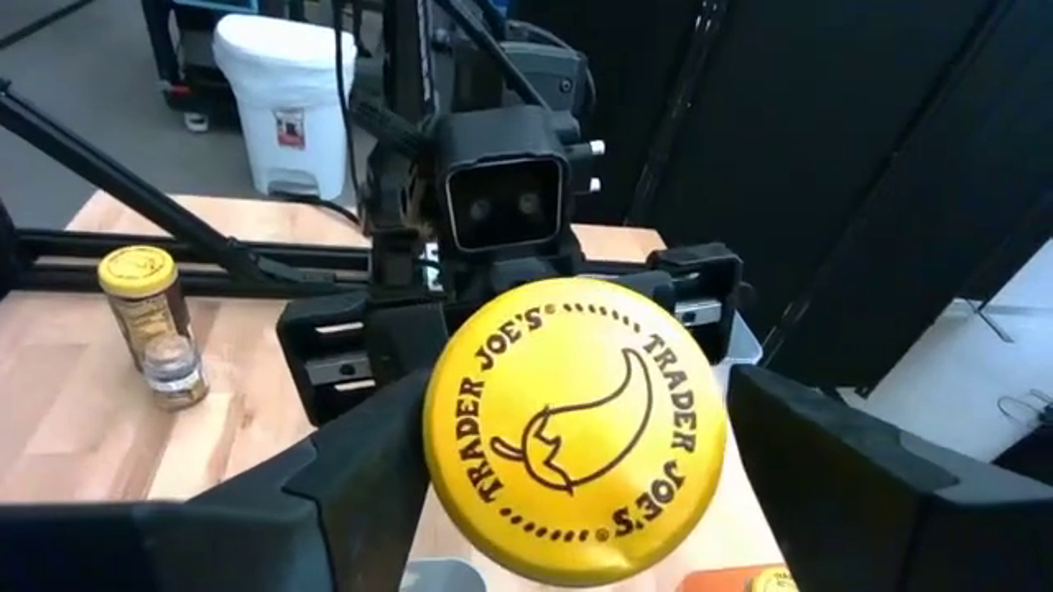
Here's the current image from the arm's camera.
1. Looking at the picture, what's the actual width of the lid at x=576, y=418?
4.7 cm.
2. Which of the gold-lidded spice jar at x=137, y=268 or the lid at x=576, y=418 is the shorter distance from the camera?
The lid.
